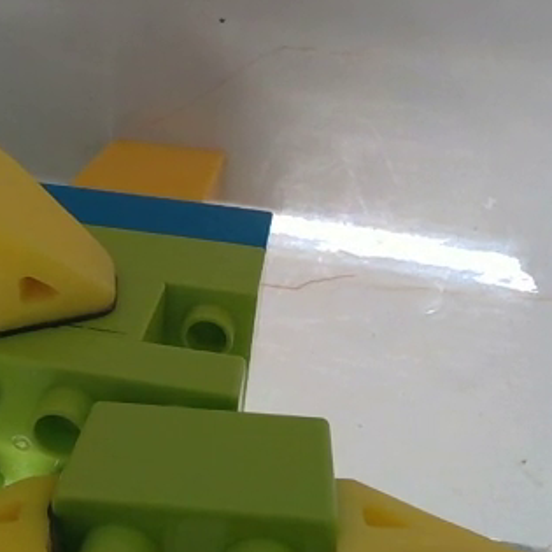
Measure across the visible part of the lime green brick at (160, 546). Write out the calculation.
Actual span ≈ 3.1 cm
Edges: (62, 546), (333, 546)
Apparent span = 333 - 62 = 271 px
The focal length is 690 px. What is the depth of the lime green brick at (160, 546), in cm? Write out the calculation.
Depth = focal length * actual span / apparent span = 690 * 3.1 / 271 = 7.9 cm
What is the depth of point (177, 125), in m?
0.186
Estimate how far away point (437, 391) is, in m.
0.207
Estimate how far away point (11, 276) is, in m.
0.096
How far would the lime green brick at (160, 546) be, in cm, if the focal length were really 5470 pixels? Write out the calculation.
Depth = focal length * actual span / apparent span = 5470 * 3.1 / 271 = 62.6 cm
